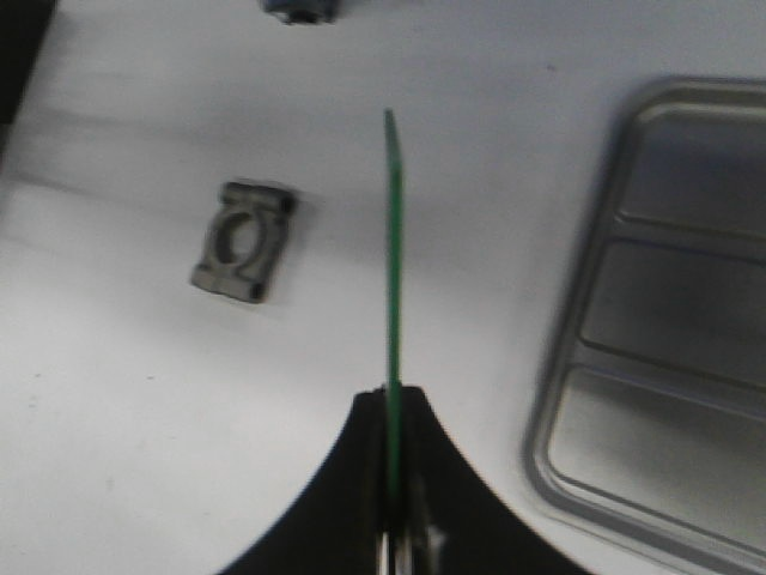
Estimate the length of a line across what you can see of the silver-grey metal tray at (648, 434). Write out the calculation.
Real size ≈ 14.3 cm
Edge pixels: (646, 98), (646, 551)
Size in the image = 551 - 98 = 453 px
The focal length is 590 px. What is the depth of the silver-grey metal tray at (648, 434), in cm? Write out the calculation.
Distance = focal length · real size / size in the image = 590 · 14.3 / 453 = 18.6 cm
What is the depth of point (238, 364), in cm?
27.0
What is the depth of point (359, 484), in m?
0.080
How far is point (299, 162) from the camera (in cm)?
27.5
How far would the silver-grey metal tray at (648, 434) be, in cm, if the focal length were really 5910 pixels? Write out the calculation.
Distance = focal length · real size / size in the image = 5910 · 14.3 / 453 = 186.6 cm
